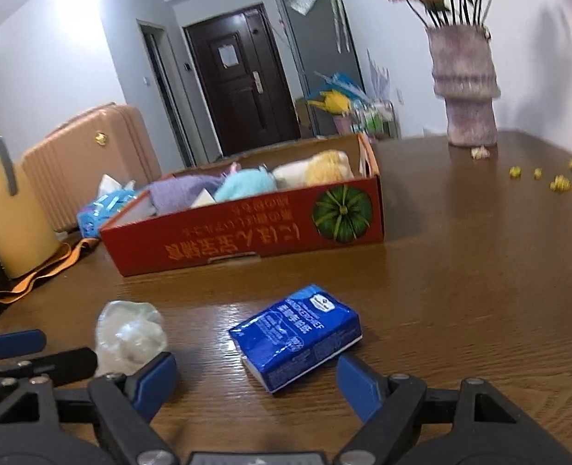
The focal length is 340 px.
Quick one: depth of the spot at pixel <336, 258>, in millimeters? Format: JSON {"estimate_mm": 331}
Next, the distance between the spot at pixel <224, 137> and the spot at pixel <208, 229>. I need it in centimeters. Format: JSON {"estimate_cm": 482.0}
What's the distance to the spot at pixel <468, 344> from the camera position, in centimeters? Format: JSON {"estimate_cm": 19.6}
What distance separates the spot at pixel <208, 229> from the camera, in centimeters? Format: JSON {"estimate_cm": 35.3}
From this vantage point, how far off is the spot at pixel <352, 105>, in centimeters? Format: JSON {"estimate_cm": 232.7}
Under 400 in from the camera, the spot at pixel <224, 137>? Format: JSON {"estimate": true}
